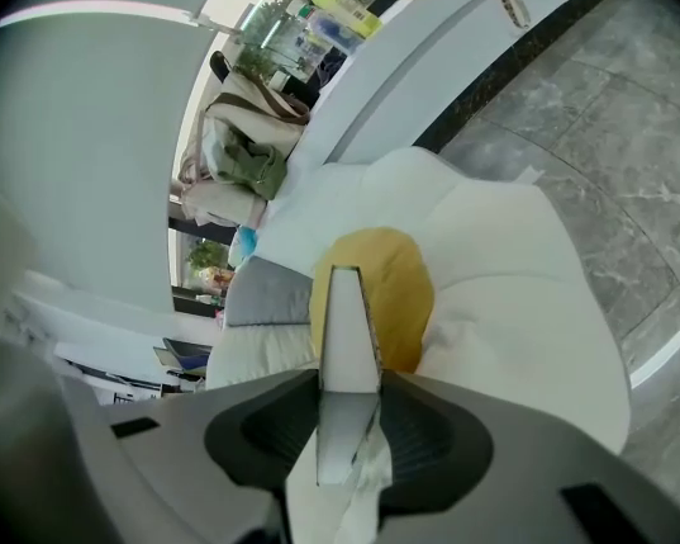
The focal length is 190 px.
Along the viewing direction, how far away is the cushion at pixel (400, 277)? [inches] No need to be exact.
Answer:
11in
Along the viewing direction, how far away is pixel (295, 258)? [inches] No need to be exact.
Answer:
23in
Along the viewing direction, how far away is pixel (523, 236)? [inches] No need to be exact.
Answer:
6in
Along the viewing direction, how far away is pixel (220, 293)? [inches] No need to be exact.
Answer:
53in
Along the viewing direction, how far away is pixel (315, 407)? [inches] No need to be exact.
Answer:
4in
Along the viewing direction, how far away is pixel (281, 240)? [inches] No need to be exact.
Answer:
23in
